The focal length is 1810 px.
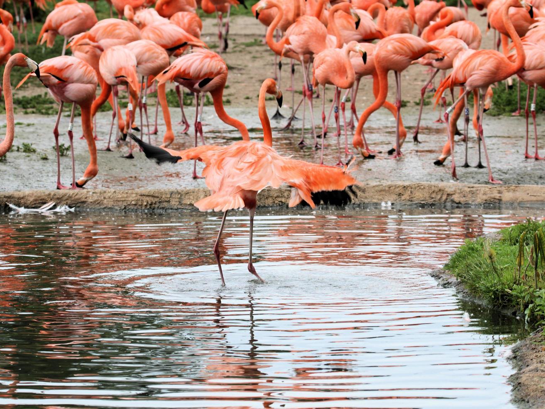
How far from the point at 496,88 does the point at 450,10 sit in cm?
246

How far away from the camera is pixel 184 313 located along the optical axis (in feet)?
29.4

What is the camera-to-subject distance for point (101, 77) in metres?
20.7

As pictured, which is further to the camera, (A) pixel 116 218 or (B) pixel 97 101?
(B) pixel 97 101

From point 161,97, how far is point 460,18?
27.9ft

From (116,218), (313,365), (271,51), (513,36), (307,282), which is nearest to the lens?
(313,365)

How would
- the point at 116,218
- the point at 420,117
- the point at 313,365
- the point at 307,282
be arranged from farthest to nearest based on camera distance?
the point at 420,117
the point at 116,218
the point at 307,282
the point at 313,365

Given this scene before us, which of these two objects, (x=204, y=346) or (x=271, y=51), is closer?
(x=204, y=346)

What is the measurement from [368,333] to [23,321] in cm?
169

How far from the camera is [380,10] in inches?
1013

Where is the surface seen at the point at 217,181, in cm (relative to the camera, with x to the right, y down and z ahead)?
(-30, -13, 1009)

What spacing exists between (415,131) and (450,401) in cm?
1530

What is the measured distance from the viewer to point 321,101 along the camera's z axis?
26.4m

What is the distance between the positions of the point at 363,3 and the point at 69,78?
1292 cm

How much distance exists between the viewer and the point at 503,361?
7334 mm

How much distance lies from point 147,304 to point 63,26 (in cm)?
1505

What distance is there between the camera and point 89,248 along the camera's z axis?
40.2 ft

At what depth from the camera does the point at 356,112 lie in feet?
75.3

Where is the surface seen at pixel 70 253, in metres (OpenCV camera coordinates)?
(-1.33, 0.32, 11.92)

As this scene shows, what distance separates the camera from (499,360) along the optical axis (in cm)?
737

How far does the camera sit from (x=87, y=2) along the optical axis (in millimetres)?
40873

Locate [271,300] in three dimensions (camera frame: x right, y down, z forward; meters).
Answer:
(0.00, 0.51, 9.55)
